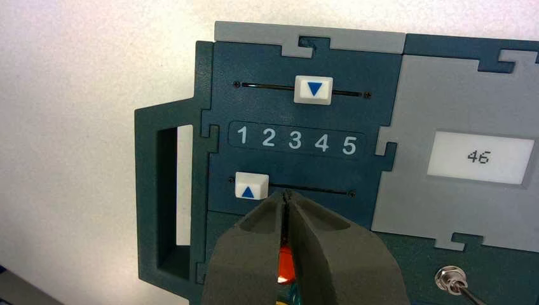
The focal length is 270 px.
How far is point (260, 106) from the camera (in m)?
0.15
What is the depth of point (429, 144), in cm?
14.5
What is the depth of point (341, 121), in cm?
14.7
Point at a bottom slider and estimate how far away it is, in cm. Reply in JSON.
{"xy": [252, 185], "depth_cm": 14.9}
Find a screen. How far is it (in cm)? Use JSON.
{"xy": [481, 159], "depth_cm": 14.4}
